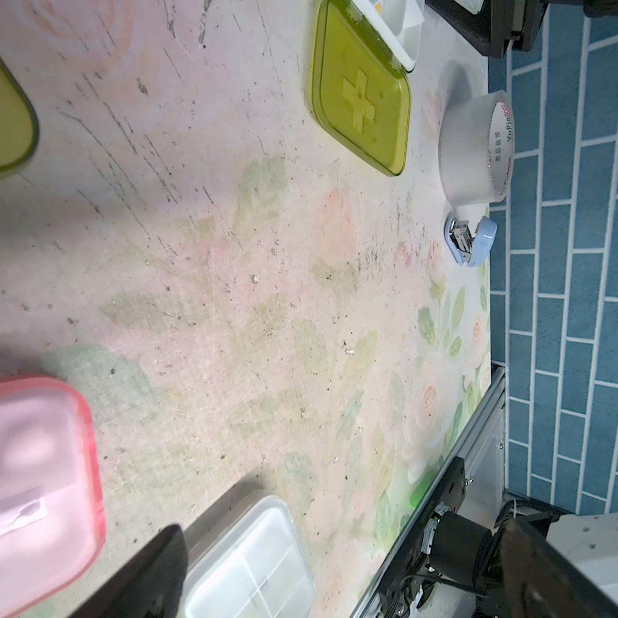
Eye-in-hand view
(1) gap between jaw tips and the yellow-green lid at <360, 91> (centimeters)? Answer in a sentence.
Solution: Measured from the fingertips, the yellow-green lid at <360, 91> is 24 cm away.
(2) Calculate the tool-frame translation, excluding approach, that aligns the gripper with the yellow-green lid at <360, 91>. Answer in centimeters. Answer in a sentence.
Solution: To center the yellow-green lid at <360, 91> on the tool axis, the gripper moves 1 cm right and 12 cm up.
